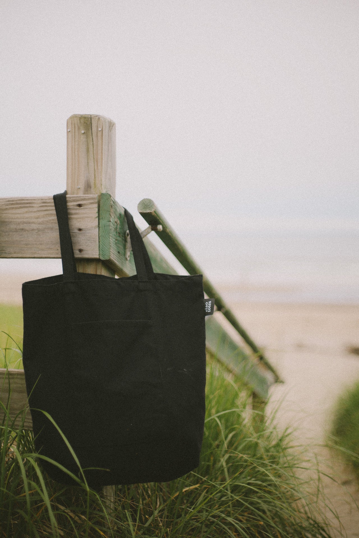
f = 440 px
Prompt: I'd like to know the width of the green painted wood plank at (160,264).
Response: Roughly 16.6 cm.

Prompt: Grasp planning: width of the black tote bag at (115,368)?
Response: Roughly 34.5 cm.

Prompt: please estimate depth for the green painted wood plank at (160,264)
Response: Roughly 128.5 cm.

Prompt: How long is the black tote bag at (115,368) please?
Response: Roughly 57.3 cm.

